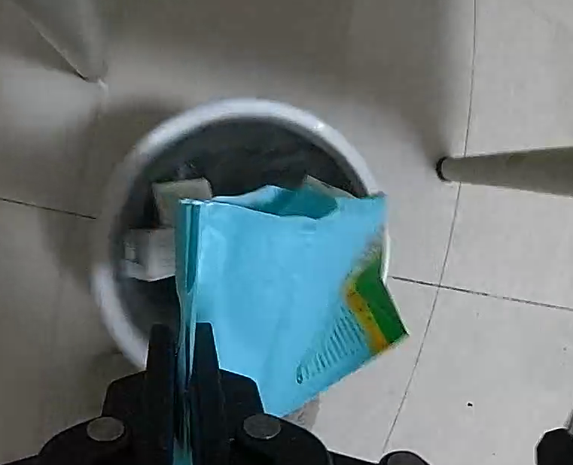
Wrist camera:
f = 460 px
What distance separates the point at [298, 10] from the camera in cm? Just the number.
61.1

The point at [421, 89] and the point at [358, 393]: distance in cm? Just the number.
49.1

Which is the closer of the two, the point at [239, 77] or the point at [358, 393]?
point at [239, 77]

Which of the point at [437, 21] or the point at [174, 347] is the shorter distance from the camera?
point at [174, 347]

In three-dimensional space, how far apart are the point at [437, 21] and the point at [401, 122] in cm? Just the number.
19.9

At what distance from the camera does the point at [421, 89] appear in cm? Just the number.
69.4

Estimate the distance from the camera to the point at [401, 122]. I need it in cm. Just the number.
68.7

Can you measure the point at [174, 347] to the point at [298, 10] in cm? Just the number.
60.9

